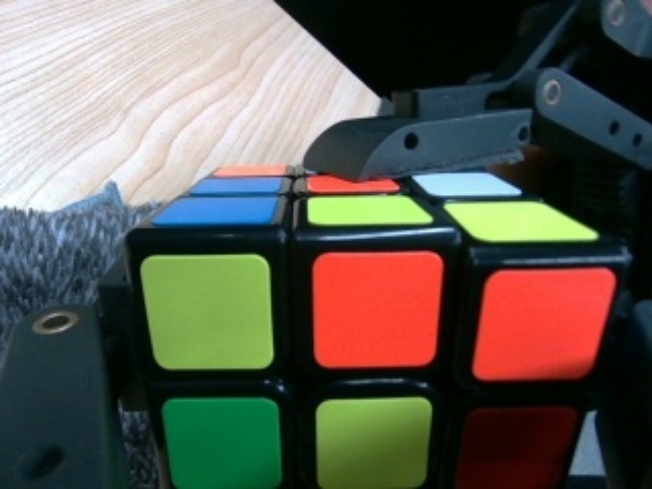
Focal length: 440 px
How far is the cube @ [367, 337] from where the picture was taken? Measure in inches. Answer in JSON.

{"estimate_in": 2.6}

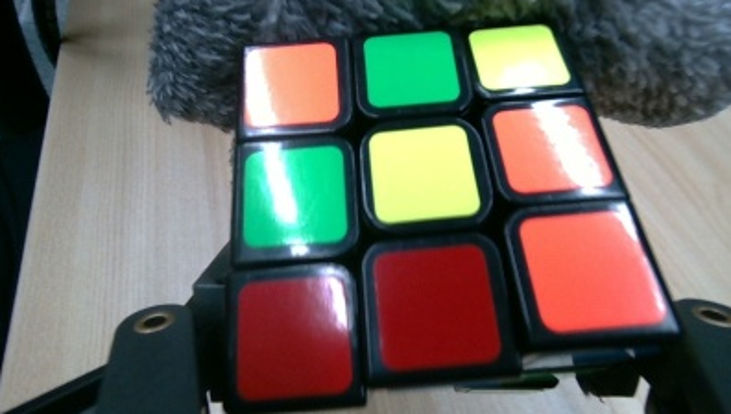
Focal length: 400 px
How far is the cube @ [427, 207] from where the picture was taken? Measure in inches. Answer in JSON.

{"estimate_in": 2.7}

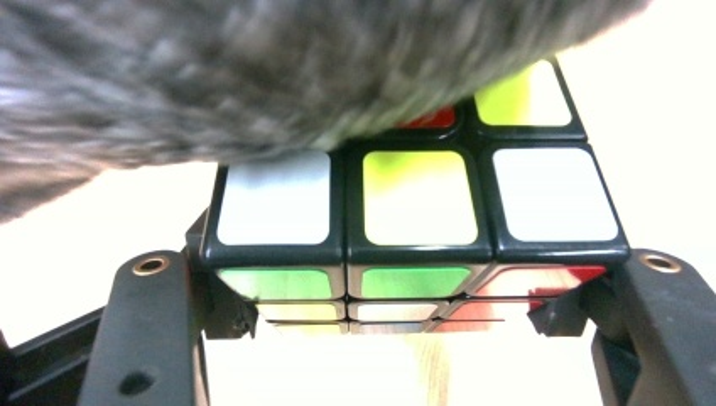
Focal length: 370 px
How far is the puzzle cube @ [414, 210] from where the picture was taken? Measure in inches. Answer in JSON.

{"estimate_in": 2.6}

